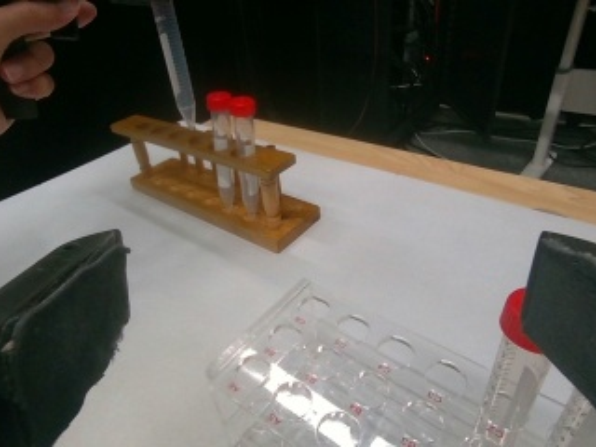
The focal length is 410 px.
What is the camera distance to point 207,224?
41.9 centimetres

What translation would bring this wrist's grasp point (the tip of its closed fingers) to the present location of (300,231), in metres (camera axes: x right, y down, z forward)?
(-0.002, 0.000, 0.275)

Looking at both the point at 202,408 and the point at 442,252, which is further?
the point at 442,252

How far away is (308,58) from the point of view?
1.550 meters

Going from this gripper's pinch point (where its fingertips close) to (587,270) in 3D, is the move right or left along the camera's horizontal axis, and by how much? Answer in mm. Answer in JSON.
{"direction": "right", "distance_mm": 46}

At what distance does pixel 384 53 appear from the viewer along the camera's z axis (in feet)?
4.826

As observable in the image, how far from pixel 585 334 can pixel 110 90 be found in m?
1.259

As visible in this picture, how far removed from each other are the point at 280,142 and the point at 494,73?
1219 millimetres

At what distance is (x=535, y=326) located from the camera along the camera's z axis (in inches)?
3.37

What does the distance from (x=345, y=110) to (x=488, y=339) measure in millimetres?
1432

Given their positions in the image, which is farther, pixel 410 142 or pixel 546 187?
pixel 410 142

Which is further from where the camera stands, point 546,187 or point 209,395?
point 546,187

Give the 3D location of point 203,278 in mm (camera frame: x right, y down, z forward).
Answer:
(-82, 48, 351)

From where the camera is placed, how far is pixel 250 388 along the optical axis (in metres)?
0.181

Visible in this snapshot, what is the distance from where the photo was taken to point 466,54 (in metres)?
1.730

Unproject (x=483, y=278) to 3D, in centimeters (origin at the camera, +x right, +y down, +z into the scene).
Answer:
(14.5, 4.3, 32.2)

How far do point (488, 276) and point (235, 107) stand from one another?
242 millimetres

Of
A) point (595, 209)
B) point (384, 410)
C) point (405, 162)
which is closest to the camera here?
point (384, 410)

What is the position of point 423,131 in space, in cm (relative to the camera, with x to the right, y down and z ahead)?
(60.4, -44.4, 197.3)

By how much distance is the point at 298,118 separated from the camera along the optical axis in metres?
1.708

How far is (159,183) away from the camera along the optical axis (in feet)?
1.557

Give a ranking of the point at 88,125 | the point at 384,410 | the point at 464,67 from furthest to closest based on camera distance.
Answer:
the point at 464,67, the point at 88,125, the point at 384,410

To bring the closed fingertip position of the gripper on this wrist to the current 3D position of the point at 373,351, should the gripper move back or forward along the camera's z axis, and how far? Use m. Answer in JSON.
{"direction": "forward", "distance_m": 0.081}

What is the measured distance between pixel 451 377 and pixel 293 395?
0.070m

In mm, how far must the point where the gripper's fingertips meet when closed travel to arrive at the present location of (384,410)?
95

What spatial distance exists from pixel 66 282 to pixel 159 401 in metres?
0.225

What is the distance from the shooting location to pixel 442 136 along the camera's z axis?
1.905 metres
